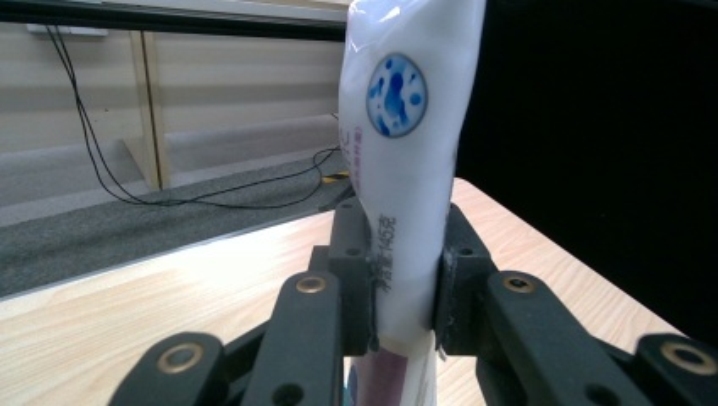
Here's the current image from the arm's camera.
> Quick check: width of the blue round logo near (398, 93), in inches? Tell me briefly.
Something like 0.4 inches.
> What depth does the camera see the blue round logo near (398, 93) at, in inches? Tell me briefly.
Looks like 2.6 inches.
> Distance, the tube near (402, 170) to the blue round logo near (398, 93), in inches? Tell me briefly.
Somewhere around 0.6 inches.
